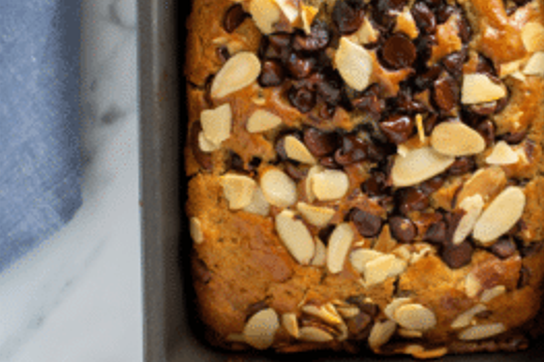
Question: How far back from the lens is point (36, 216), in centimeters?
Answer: Roughly 43.8 centimeters.

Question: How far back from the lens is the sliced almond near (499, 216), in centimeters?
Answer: Roughly 39.3 centimeters.

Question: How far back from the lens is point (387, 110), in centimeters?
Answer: Roughly 38.7 centimeters.

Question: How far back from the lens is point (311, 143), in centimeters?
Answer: Roughly 38.8 centimeters.

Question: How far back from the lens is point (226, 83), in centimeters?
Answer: Roughly 38.9 centimeters.

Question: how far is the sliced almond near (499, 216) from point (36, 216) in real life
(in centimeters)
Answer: Roughly 15.5 centimeters in a straight line.

